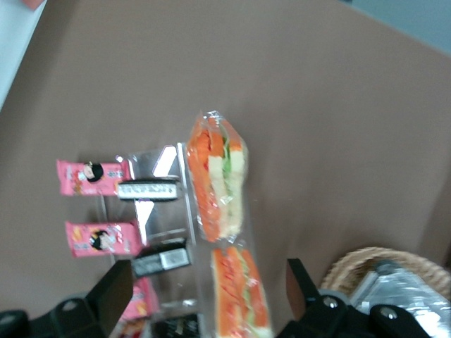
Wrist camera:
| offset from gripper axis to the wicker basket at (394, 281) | right 273 millimeters, then down 159 millimeters |
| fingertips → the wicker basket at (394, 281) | 407 millimeters |
